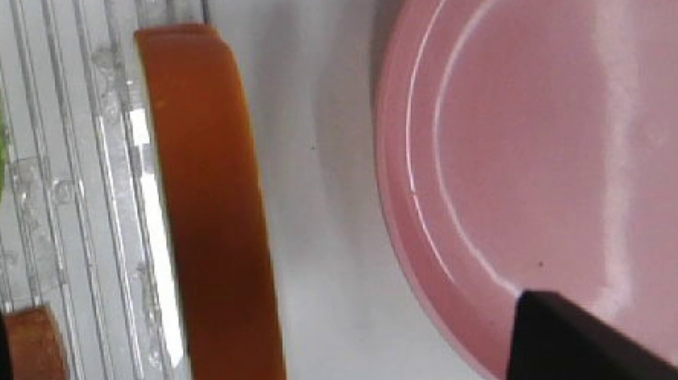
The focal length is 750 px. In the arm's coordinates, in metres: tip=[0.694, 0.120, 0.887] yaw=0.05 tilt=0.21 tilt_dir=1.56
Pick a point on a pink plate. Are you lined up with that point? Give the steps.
Pink plate: pixel (561, 98)
Going straight down, the gripper lands at: (250, 299)
Gap right in the picture ≈ 0.114 m
Gap up in the picture ≈ 0.030 m
Picture right, in the arm's axes = (cos(yaw), sin(yaw)) = (cos(0.05), sin(0.05)) = (0.999, 0.050)
Picture up, in the arm's axes = (-sin(yaw), cos(yaw)) = (-0.050, 0.999)
Move = gap right · picture right + gap up · picture up = 0.114 · (0.999, 0.050) + 0.030 · (-0.050, 0.999) = (0.112, 0.036) m
New position = tip + move = (0.694, 0.120) + (0.112, 0.036) = (0.806, 0.156) m
Distance to move = √(0.112² + 0.036²) = 0.118 m
Lined up (within 0.02 m)? 0.118 ≥ 0.02, so no
